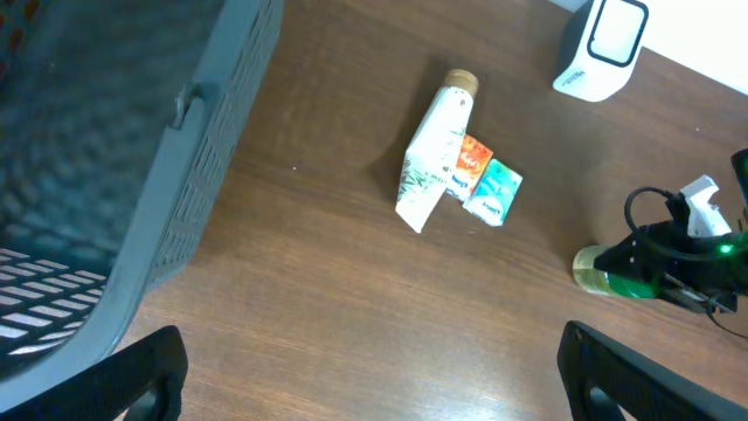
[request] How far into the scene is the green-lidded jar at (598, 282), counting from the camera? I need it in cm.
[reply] I'd estimate 48.7 cm.
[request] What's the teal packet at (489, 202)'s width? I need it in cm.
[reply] That'd be about 5.2 cm.
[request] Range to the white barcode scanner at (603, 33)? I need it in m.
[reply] It's roughly 0.511 m from the lens.
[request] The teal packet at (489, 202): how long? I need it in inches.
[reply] Roughly 3.0 in.
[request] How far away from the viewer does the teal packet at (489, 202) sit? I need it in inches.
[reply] Maybe 19.2 in.
